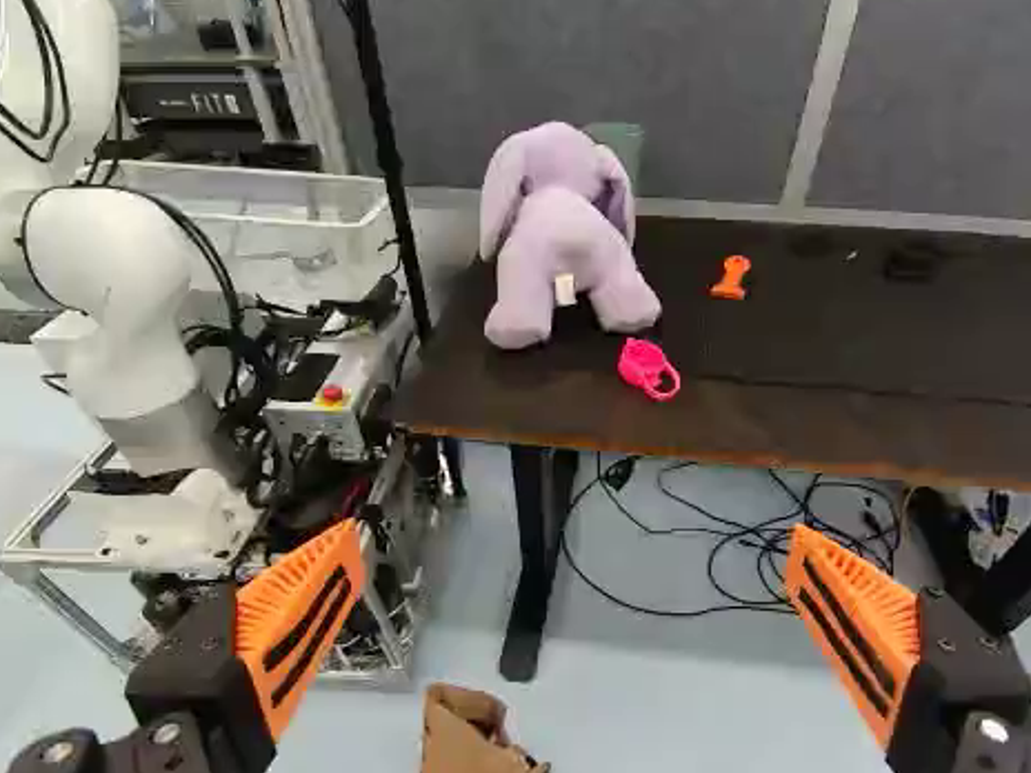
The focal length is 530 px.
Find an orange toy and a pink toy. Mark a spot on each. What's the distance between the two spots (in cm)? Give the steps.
Orange toy: pixel (729, 278), depth: about 76.2 cm
Pink toy: pixel (652, 372), depth: about 58.2 cm
Offset in the image plane: about 20.7 cm
Depth offset = 76.2 - 58.2 = 18.0 cm
Straight-line distance = sqrt(offset in the image plane^2 + depth offset^2) = sqrt(20.7^2 + 18.0^2) = 27.4 cm
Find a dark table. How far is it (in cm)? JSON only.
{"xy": [843, 352], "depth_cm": 64.5}
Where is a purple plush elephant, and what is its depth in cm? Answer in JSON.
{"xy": [563, 241], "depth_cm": 59.6}
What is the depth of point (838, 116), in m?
0.902
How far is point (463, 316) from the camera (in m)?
0.690
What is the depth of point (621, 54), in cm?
87.5
